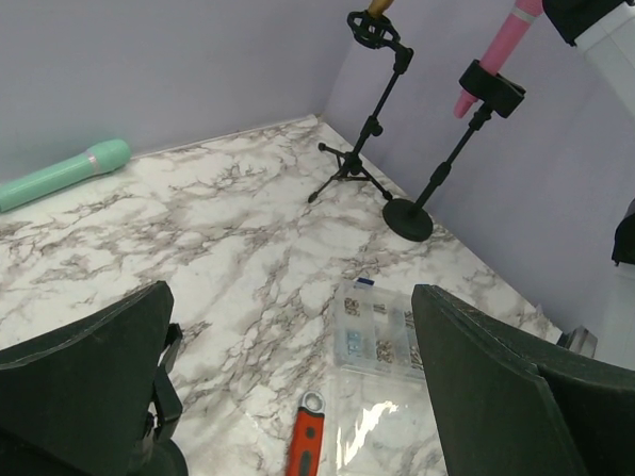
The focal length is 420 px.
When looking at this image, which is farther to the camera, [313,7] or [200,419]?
[313,7]

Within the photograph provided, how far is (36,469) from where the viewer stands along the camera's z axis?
7.5 centimetres

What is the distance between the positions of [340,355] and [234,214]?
291 millimetres

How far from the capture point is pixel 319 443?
479mm

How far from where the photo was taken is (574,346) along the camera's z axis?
2.578 ft

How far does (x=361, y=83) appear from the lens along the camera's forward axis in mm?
958

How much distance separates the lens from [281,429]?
0.489m

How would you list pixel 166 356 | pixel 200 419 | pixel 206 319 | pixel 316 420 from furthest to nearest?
pixel 206 319, pixel 316 420, pixel 200 419, pixel 166 356

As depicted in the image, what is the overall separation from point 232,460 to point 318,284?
28.7 cm

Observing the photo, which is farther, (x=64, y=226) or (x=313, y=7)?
(x=313, y=7)

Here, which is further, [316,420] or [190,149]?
[190,149]

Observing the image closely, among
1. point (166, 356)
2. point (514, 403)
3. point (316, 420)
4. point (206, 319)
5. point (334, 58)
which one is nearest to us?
point (514, 403)

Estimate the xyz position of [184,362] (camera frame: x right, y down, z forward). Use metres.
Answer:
(-0.161, 0.151, 0.500)

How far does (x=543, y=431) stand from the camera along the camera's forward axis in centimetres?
6.7

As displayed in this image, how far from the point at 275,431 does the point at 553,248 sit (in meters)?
0.630

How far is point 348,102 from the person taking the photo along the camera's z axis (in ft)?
3.281

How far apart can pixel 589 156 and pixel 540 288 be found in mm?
276

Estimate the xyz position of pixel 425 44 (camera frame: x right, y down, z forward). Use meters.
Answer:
(0.215, -0.386, 0.834)

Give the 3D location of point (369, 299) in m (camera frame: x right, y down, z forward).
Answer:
(0.082, 0.098, 0.663)

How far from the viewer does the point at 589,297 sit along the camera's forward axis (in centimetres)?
79.1

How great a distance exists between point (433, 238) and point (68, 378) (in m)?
0.826

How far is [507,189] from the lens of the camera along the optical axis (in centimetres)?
82.2

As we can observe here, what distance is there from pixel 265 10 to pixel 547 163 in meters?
0.565
